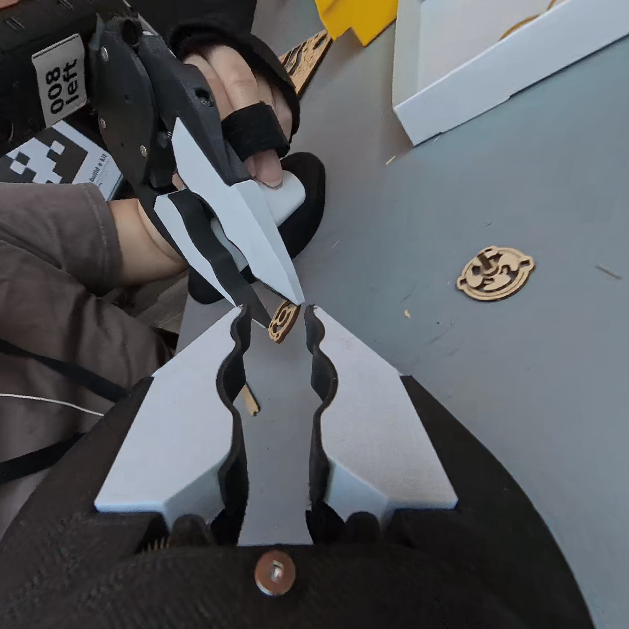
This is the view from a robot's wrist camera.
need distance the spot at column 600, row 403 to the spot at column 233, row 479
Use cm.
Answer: 13.4 centimetres
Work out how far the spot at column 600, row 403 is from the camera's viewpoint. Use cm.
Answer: 13.2 centimetres
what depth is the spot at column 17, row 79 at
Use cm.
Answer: 13.9 centimetres
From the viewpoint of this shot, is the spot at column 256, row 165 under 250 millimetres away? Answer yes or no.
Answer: yes
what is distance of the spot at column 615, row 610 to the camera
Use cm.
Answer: 10.6 centimetres
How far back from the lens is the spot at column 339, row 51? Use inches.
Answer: 16.0 inches
